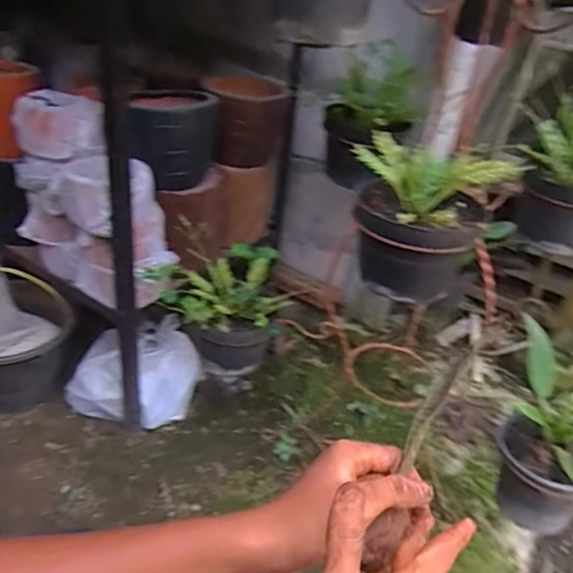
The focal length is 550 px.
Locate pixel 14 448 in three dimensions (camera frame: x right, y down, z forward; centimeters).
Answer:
(-57.5, 34.1, 115.3)

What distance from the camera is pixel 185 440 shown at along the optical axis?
1.20 metres

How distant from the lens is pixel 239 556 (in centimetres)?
36.0

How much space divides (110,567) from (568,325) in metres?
1.30

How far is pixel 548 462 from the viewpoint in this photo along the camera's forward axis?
0.85 meters

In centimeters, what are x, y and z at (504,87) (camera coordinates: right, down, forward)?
(51.7, -47.1, 129.3)

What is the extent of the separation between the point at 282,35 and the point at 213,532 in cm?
62.0

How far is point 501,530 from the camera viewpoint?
3.554 ft

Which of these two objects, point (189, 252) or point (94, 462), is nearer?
point (189, 252)

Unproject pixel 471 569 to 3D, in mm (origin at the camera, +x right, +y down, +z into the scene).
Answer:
(341, 522, 1004)

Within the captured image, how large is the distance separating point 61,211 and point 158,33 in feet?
1.30

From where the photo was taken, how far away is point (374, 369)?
57.37 inches

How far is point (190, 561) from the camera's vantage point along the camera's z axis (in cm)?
36.6

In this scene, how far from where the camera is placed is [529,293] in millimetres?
1614

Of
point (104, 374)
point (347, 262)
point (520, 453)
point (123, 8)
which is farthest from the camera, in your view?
point (347, 262)

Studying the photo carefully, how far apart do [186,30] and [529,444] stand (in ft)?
3.22

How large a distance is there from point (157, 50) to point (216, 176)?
11.18 inches

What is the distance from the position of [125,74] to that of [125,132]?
26.4 centimetres

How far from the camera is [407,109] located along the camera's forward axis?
1021 mm

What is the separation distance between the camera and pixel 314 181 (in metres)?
1.44

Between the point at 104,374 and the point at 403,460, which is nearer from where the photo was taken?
the point at 403,460

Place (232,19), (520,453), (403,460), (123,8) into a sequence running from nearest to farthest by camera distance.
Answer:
(403,460), (520,453), (123,8), (232,19)

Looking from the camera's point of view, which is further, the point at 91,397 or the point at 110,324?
the point at 110,324
